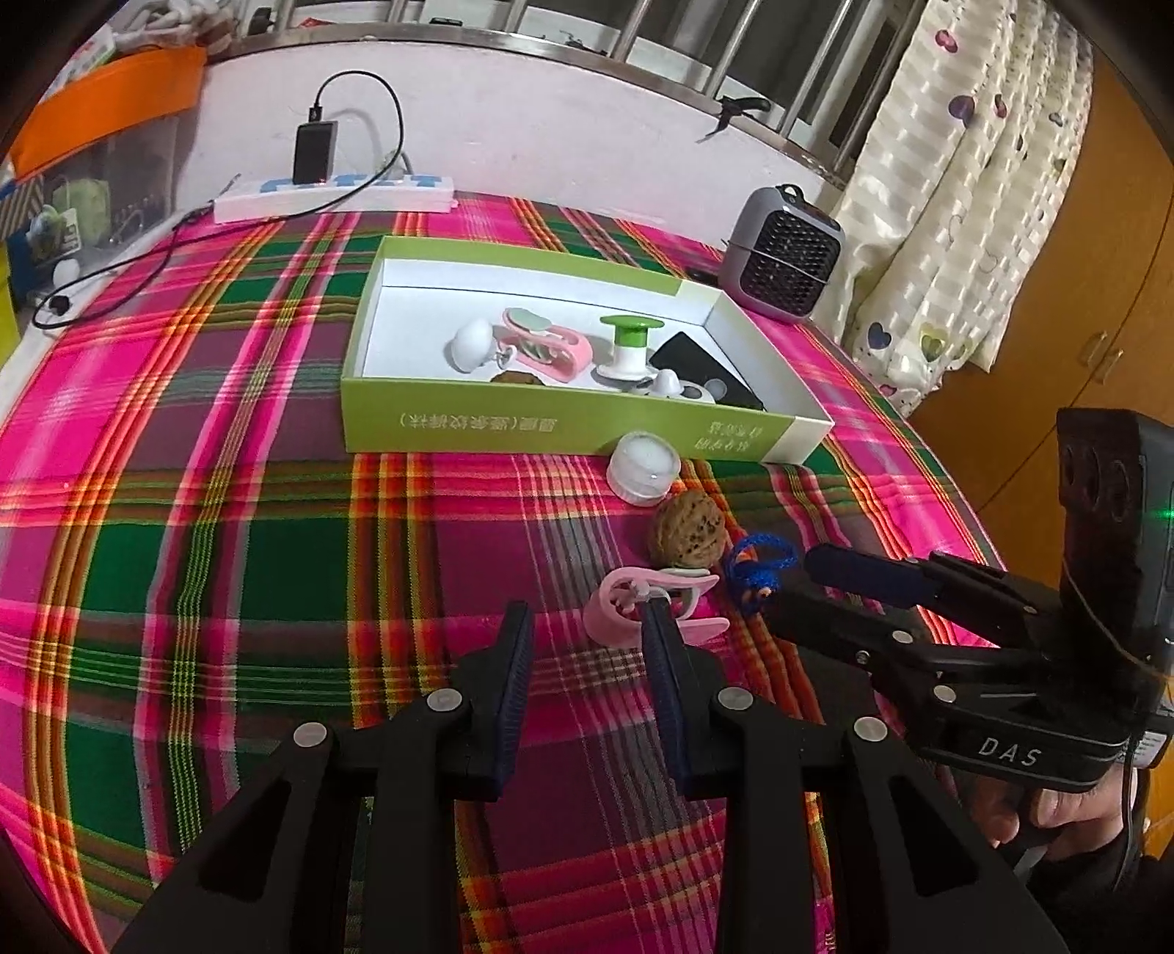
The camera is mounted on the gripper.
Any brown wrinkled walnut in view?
yes
